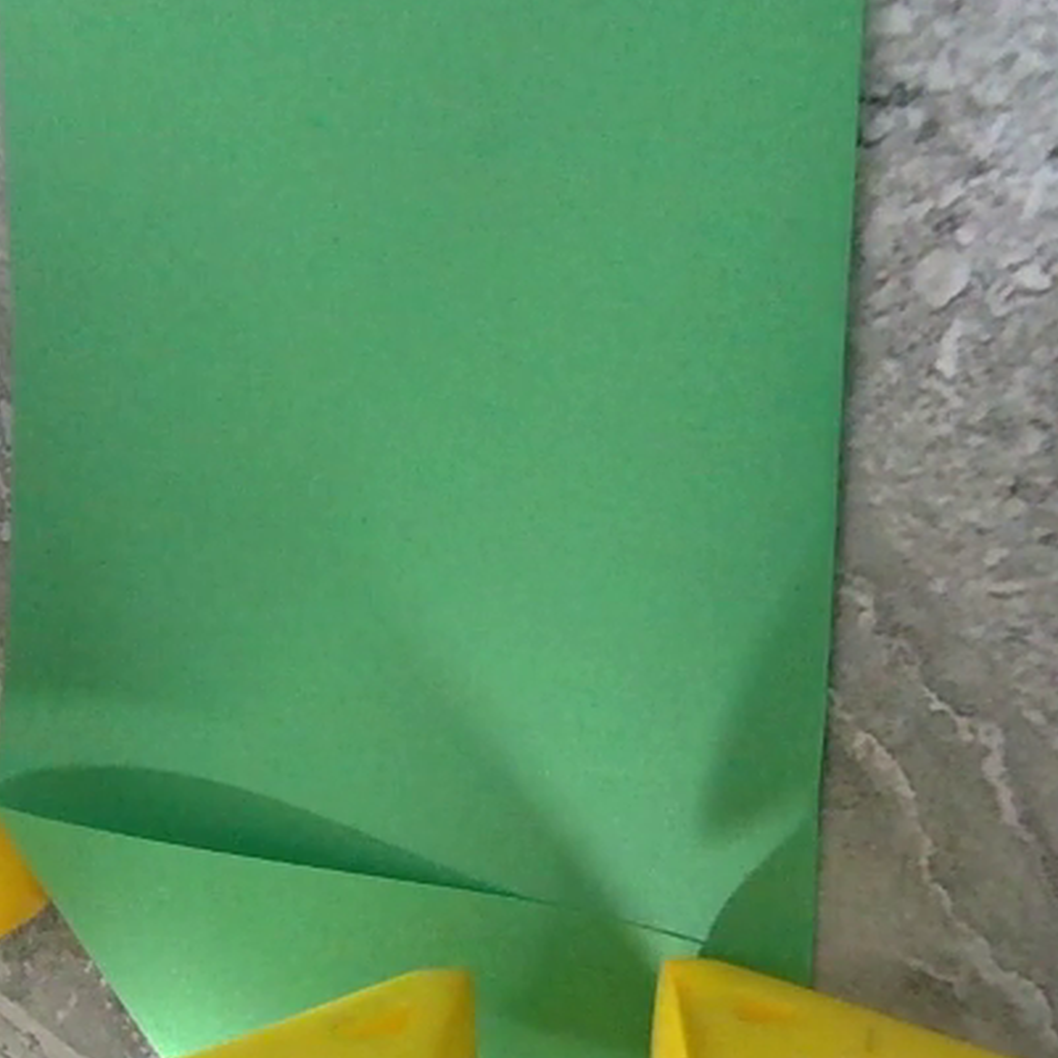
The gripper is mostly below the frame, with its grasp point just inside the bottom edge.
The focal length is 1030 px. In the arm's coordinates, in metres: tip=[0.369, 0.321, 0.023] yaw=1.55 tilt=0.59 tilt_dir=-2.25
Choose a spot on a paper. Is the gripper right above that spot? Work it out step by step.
Paper: pixel (434, 304)
Spot straight below the gripper: (595, 995)
Error right in the image ≈ -0.014 m
Error up in the image ≈ 0.065 m
Image right, in the arm's axes = (cos(yaw), sin(yaw)) = (cos(1.55), sin(1.55)) = (0.021, 1.000)
Image up, in the arm's axes = (-sin(yaw), cos(yaw)) = (-1.000, 0.021)
Move = error right · image right + error up · image up = -0.014 · (0.021, 1.000) + 0.065 · (-1.000, 0.021) = (-0.065, -0.013) m
New position = tip + move = (0.369, 0.321) + (-0.065, -0.013) = (0.304, 0.308) m
Length of the move = √((-0.065)² + (-0.013)²) = 0.066 m
Lined up (within 0.02 m)? 0.066 ≥ 0.02, so no
